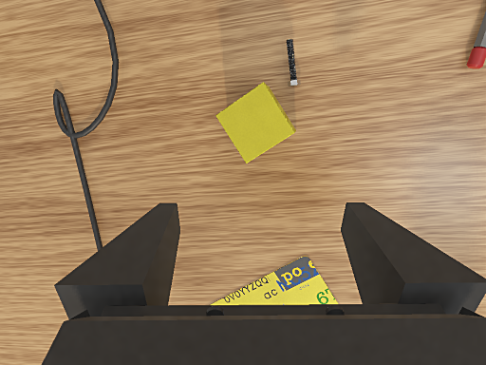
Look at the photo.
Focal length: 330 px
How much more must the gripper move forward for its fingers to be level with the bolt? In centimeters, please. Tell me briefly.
7 cm more.
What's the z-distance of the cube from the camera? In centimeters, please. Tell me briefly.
Approximately 17 cm.
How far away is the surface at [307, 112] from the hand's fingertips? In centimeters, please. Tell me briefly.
I estimate 7 cm.
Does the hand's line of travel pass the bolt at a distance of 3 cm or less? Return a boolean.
false
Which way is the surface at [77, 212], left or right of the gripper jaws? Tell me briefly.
The surface at [77, 212]? left.
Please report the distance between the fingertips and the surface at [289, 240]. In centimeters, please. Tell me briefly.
I estimate 6 cm.
